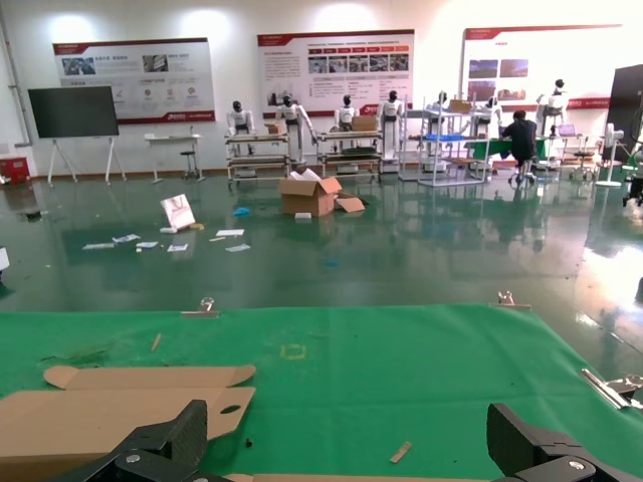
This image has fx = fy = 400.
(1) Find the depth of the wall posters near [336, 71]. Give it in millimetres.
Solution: Estimated at 6678mm.
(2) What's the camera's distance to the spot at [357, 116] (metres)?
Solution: Maybe 6.777m.
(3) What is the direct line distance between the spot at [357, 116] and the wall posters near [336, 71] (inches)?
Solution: About 32.9in.
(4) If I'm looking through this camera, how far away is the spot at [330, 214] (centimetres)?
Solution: It's 487.7cm away.
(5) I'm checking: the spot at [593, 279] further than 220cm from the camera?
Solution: yes
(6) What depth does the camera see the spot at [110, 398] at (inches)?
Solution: Approximately 20.6in.
